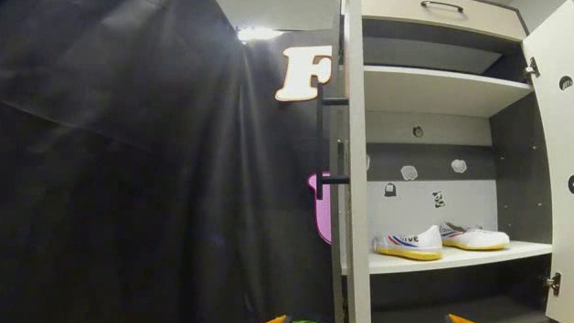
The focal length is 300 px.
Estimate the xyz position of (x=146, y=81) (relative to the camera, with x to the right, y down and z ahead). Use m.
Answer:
(-0.366, -0.229, 0.653)

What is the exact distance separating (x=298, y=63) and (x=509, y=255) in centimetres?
112.3

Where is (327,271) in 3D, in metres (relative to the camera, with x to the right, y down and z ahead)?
(0.139, 0.473, 1.028)

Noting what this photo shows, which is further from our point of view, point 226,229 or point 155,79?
point 226,229

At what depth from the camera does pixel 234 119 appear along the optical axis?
3.962 feet

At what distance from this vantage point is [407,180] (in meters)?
0.744

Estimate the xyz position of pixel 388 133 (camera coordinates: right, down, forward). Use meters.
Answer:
(0.282, -0.093, 0.781)

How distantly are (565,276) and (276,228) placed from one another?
0.959 m

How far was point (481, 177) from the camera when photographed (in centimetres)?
71.2

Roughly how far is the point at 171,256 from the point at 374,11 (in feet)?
2.946

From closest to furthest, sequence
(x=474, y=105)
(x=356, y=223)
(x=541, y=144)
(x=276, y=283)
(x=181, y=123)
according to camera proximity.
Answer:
1. (x=356, y=223)
2. (x=541, y=144)
3. (x=474, y=105)
4. (x=181, y=123)
5. (x=276, y=283)

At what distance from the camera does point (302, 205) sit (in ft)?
3.573

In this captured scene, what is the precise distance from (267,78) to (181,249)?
85.4 centimetres

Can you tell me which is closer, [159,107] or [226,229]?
[159,107]

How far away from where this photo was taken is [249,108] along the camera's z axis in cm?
122.1

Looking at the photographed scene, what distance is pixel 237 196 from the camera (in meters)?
1.145

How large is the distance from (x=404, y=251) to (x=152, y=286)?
0.609m

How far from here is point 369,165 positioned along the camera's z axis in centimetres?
76.6

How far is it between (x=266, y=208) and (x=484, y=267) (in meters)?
0.807

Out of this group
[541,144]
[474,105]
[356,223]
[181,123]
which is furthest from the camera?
[181,123]

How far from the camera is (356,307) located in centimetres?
22.9

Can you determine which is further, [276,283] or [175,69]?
[276,283]

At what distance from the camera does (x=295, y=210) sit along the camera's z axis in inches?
42.98
